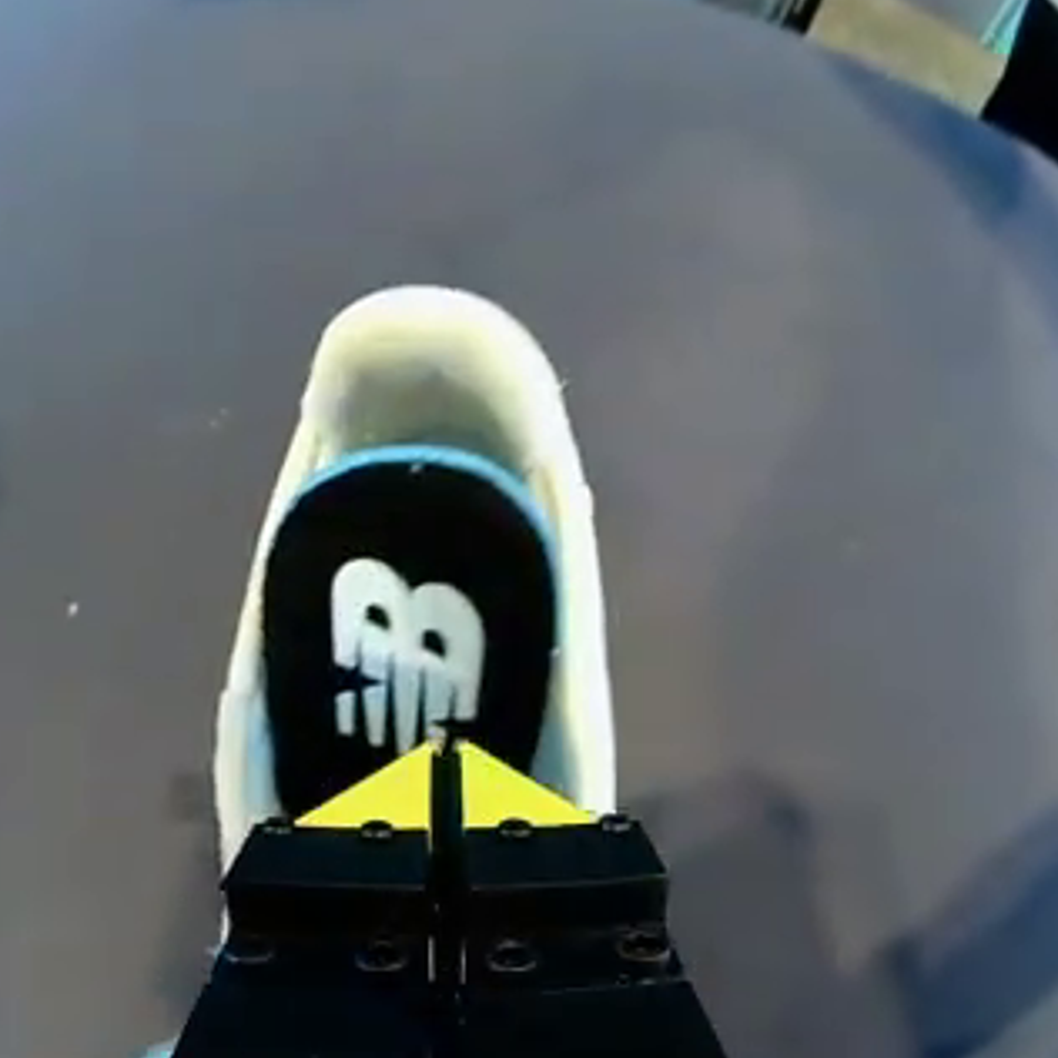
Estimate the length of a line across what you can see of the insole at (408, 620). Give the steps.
True size ≈ 5.3 cm
Edges: (263, 641), (555, 599)
Apparent size = √((555 − 263)² + (641 − 599)²) = 295 px
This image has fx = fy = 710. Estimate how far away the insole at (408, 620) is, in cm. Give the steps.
Distance from the camera = focal length × true size ÷ apparent size = 710 × 5.3 ÷ 295 = 12.8 cm
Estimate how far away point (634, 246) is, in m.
0.267
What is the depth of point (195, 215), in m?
0.272
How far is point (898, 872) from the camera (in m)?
0.192
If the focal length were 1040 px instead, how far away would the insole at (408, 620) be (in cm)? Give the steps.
Distance from the camera = focal length × true size ÷ apparent size = 1040 × 5.3 ÷ 295 = 18.7 cm
